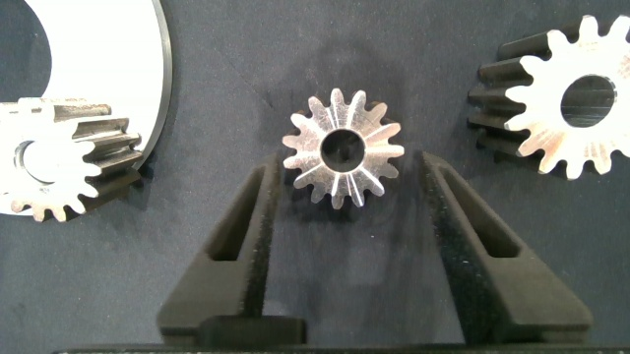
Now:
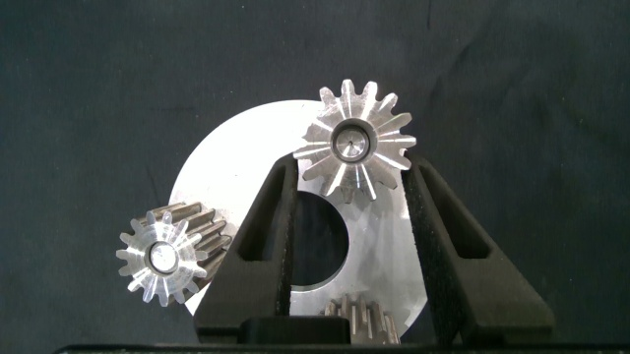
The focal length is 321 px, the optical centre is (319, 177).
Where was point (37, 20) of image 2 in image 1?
out of view
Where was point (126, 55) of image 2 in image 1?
out of view
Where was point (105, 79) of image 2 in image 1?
out of view
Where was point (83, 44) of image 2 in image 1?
out of view
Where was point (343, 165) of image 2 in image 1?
moved
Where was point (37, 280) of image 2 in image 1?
out of view
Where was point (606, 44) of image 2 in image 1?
out of view
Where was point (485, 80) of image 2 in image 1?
out of view
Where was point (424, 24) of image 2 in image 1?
out of view
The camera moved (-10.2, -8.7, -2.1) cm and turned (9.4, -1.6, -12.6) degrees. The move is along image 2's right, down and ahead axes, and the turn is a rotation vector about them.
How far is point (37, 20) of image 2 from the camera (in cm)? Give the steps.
Match in image 1: out of view, so can't triangulate
Estimated depth ≈ 17.0 cm
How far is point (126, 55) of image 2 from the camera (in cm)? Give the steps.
Match in image 1: out of view, so can't triangulate
Estimated depth ≈ 16.6 cm
